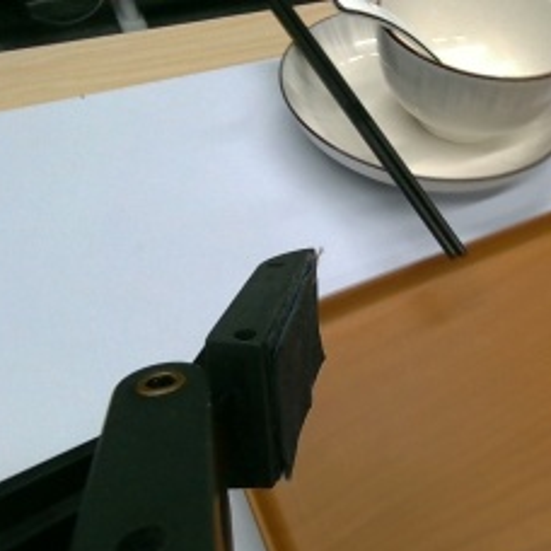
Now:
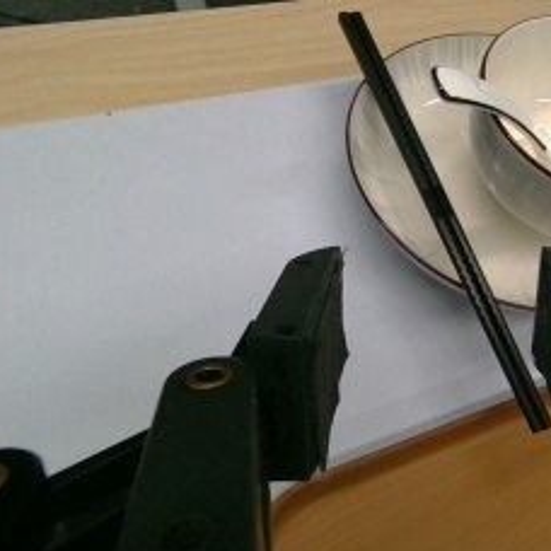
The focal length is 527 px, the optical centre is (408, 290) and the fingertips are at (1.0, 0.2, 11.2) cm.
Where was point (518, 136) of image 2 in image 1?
[410, 44]
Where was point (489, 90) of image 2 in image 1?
[383, 10]
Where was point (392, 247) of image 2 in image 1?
[333, 169]
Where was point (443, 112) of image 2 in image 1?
[365, 66]
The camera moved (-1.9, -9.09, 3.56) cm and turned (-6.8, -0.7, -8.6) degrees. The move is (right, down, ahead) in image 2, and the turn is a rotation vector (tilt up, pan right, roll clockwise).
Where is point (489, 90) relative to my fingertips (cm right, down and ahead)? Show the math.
In image 1: (383, 10)
Lens distortion: small
With the camera's turn undone = (383, 10) rotated by (6.8, 0.7, 8.6) degrees = (438, -76)
Parallax in y = -76 - 90 = -166 px
Pixels from centre = -76 - 290 = -366 px
Depth = (focal length * move down - pixels from centre * move ahead) / parallax = (527 * (-9.09) - (-366) * 3.56) / (-166) = (-4790.43 - (-1302.96)) / (-166) = -3487.47 / (-166) = 21.0 cm
Right of the camera = (x - centre x) * depth / focal length = (489 - 408) * 21.0 / 527 = 3.2 cm
Down from the camera = (y - centre y) * depth / focal length = (90 - 290) * 21.0 / 527 = -8.0 cm
Offset = (right, down, depth) - fingertips = (3.2, -8.0, 21.0) - (1.0, 0.2, 11.2) = (2.2, -8.2, 9.8) cm
Between the fingers? no
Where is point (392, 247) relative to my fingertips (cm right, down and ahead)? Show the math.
In image 1: (333, 169)
Lens distortion: small
With the camera's turn undone = (333, 169) rotated by (6.8, 0.7, 8.6) degrees = (361, 92)
Parallax in y = 92 - 247 = -155 px
Pixels from centre = 92 - 290 = -198 px
Depth = (focal length * move down - pixels from centre * move ahead) / parallax = (527 * (-9.09) - (-198) * 3.56) / (-155) = (-4790.43 - (-704.88)) / (-155) = -4085.55 / (-155) = 26.4 cm
Right of the camera = (x - centre x) * depth / focal length = (392 - 408) * 26.4 / 527 = -0.8 cm
Down from the camera = (y - centre y) * depth / focal length = (247 - 290) * 26.4 / 527 = -2.2 cm
Offset = (right, down, depth) - fingertips = (-0.8, -2.2, 26.4) - (1.0, 0.2, 11.2) = (-1.8, -2.4, 15.2) cm
Between the fingers? no
